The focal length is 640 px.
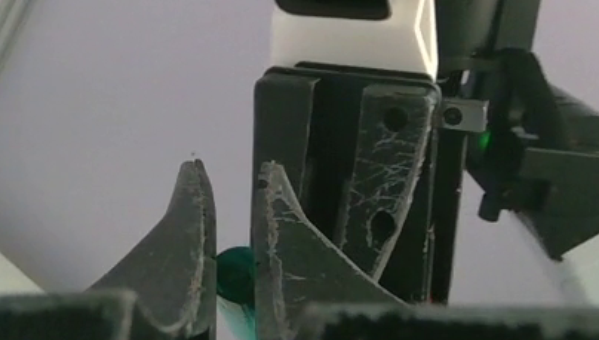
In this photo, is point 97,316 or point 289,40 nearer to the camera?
point 97,316

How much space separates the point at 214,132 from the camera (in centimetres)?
81.2

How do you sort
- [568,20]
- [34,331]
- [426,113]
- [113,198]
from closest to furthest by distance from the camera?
[34,331], [426,113], [568,20], [113,198]

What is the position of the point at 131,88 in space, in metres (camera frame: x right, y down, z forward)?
(-0.225, -0.109, 0.829)

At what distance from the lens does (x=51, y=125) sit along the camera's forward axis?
871mm

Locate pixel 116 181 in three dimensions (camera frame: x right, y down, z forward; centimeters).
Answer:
(-25.1, 1.6, 86.2)

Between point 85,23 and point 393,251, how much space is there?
0.722 m

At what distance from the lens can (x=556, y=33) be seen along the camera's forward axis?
0.684 metres

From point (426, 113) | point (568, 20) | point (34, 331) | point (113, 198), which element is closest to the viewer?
point (34, 331)

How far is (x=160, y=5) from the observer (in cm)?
79.6

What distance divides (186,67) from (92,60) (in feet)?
0.456

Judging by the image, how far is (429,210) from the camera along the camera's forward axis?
0.222 meters

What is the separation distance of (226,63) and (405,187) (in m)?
0.617

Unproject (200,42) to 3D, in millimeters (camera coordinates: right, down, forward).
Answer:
(-126, -162, 792)

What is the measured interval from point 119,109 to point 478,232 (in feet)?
1.564

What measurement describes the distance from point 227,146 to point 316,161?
0.603m

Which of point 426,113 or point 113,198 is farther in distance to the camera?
point 113,198

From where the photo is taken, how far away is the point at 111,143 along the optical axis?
2.797 ft

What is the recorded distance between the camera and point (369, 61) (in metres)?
0.216

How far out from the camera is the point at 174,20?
79.6 cm

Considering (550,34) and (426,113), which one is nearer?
(426,113)

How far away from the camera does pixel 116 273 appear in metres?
0.085

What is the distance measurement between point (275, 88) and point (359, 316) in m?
0.179
